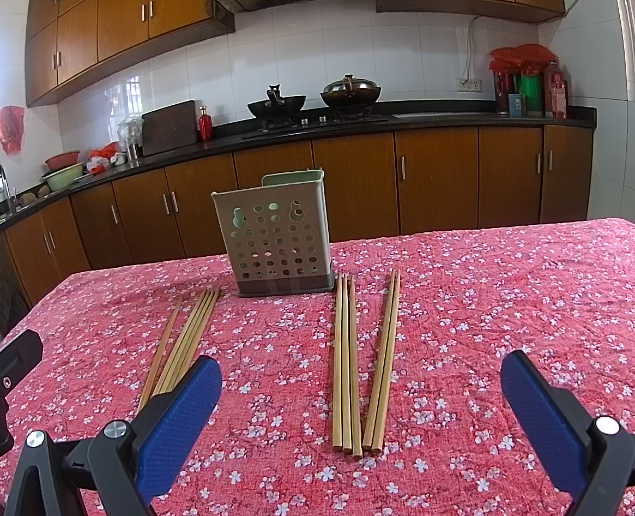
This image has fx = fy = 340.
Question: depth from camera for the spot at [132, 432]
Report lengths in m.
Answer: 0.07 m

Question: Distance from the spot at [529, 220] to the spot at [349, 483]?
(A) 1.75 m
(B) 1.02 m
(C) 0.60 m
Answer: A

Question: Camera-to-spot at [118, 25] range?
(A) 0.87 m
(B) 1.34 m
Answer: B

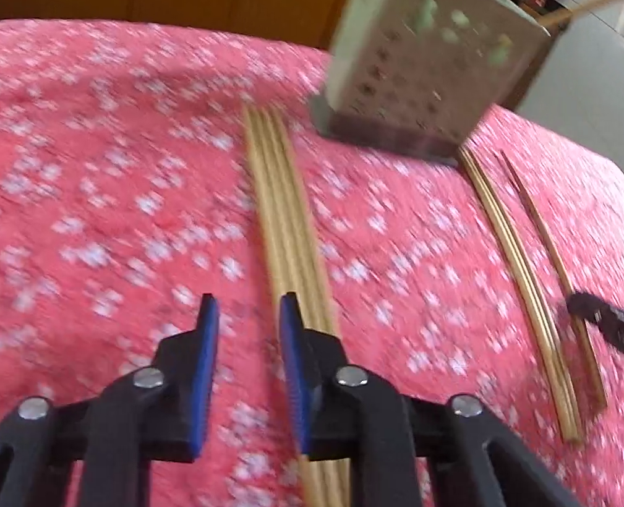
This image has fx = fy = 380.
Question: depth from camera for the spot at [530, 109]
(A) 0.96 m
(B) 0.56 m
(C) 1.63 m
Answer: C

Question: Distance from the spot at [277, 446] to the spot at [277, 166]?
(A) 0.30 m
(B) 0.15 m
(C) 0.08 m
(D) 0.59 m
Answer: B

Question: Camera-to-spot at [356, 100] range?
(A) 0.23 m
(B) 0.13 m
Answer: A

